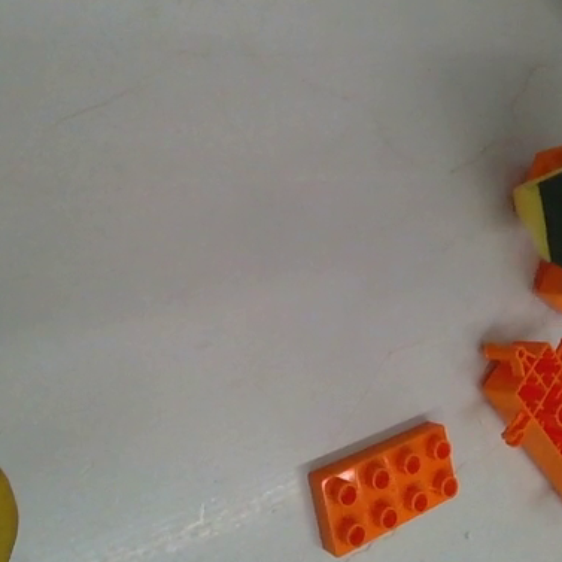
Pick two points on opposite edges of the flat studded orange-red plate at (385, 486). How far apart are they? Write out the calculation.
Real span ≈ 3.2 cm
Edge pixels: (367, 448), (400, 524)
Span in the image = √((400 - 367)² + (524 - 448)²) = 83 px
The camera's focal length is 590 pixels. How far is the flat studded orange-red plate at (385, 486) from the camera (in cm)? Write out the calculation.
Distance = focal length × real span / span in the image = 590 × 3.2 / 83 = 22.7 cm
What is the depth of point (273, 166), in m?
0.225
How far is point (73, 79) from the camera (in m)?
0.190
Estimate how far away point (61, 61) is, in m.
0.189
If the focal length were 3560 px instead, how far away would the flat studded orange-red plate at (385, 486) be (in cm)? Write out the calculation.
Distance = focal length × real span / span in the image = 3560 × 3.2 / 83 = 137.3 cm
